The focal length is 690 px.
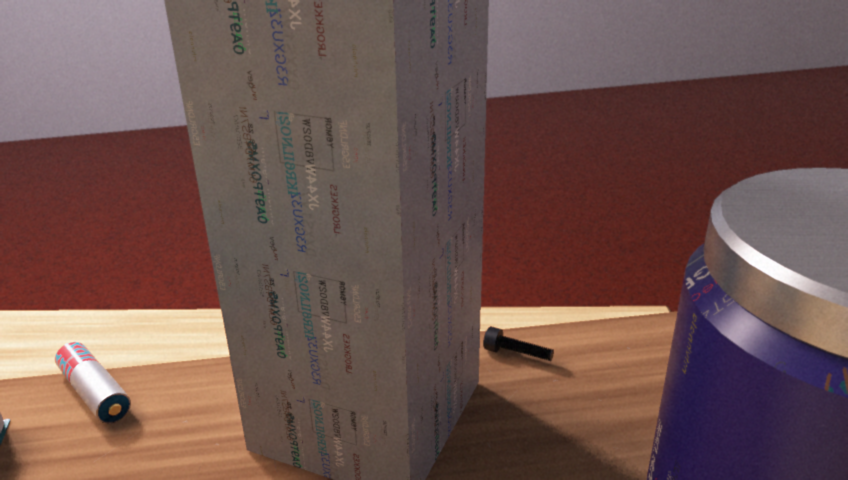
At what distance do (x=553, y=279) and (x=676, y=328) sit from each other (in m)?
1.89

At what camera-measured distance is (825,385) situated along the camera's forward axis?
0.14m

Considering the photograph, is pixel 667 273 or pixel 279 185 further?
pixel 667 273

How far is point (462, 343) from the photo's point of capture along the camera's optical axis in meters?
0.27

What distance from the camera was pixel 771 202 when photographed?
17.4 cm

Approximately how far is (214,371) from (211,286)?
1812 mm

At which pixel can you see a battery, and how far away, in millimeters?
(93, 382), 290 millimeters

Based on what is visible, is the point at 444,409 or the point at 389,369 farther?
the point at 444,409

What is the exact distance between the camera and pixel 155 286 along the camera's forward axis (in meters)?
2.05

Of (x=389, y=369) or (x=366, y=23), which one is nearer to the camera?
(x=366, y=23)

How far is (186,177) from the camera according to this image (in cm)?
279.8

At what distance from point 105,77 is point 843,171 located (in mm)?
3487

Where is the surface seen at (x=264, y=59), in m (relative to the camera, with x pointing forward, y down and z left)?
(0.188, -0.049, 0.043)

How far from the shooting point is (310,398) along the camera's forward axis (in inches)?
9.57

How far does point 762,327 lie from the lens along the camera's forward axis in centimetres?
15.3

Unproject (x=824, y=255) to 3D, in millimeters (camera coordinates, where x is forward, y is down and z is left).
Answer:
(150, 3, -87)

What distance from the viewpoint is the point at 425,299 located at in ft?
0.73

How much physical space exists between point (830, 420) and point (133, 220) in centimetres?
256.7
